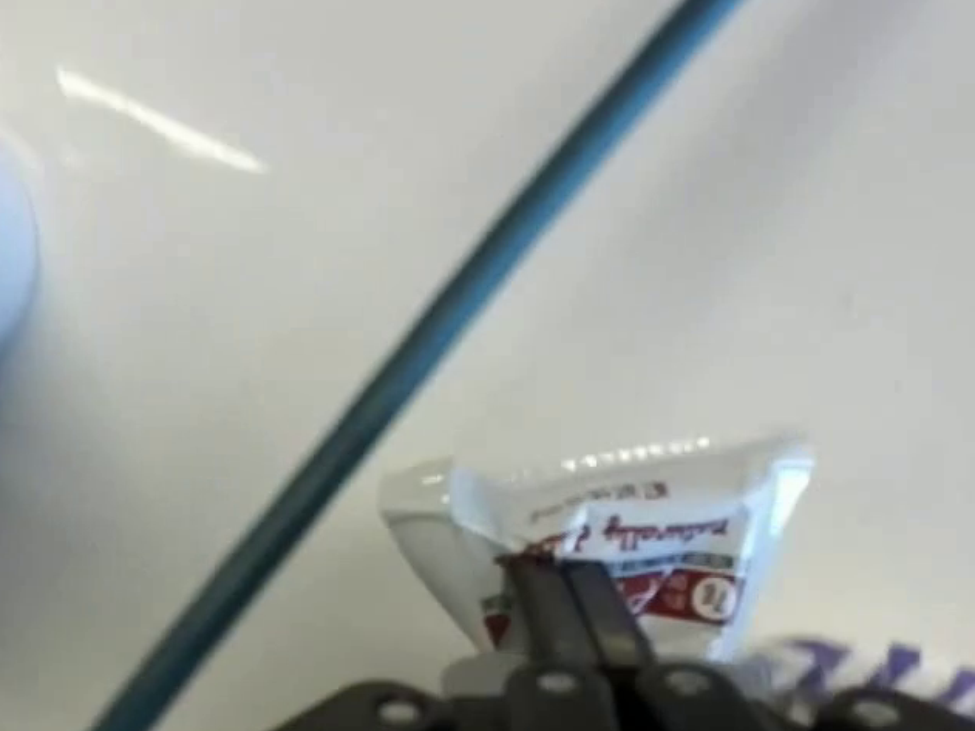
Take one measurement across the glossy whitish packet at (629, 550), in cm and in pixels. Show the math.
True span: about 6.0 cm
Edges: (405, 555), (774, 547)
Span in pixels = sqrt((774 - 405)^2 + (555 - 547)^2) = 369 px
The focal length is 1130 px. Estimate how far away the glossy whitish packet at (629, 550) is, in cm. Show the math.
Distance = focal length * true span / span in pixels = 1130 * 6.0 / 369 = 18.4 cm
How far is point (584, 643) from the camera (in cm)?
14.0
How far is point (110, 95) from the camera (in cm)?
28.5
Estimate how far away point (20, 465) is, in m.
0.319
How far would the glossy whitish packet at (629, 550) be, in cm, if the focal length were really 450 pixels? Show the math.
Distance = focal length * true span / span in pixels = 450 * 6.0 / 369 = 7.3 cm
